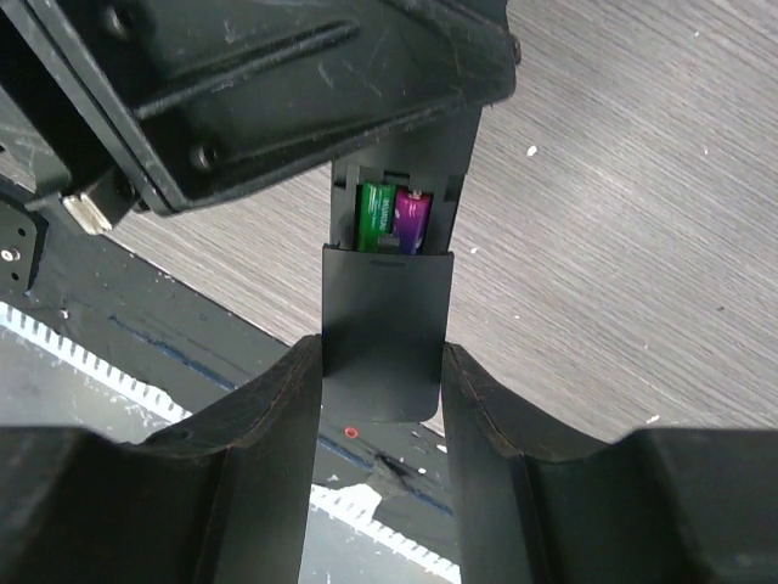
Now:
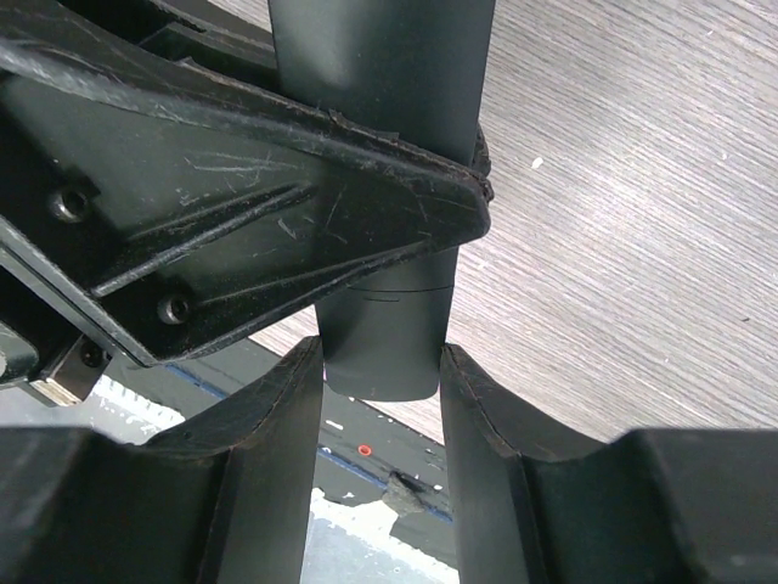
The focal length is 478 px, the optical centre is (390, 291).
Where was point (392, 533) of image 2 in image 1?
[374, 516]
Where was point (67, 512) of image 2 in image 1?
on the gripper
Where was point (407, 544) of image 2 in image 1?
[389, 528]
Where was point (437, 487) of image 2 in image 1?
[421, 470]
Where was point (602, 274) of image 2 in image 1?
[588, 261]
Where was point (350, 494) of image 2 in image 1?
[335, 477]
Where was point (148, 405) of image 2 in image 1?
[135, 384]
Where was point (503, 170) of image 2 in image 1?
[499, 156]
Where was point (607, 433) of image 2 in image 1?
[590, 420]
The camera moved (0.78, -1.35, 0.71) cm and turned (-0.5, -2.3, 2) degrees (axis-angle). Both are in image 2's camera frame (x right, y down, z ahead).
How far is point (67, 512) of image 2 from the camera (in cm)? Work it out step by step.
In image 1: it moves with the camera, so can't triangulate
Estimated depth ≈ 3.4 cm
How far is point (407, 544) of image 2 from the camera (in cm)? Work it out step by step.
In image 1: (389, 528)
Lens distortion: small
Without the rotation = (389, 528) rotated by (0.5, 2.3, -2) degrees = (416, 523)
Parallax in y = 523 - 544 = -21 px
Pixels from centre = 523 - 291 = 232 px
Depth = (focal length · move down - pixels from centre · move ahead) / parallax = (478 · (-1.35) - 232 · 0.71) / (-21) = (-645.3 - 164.72) / (-21) = -810.02 / (-21) = 38.6 cm
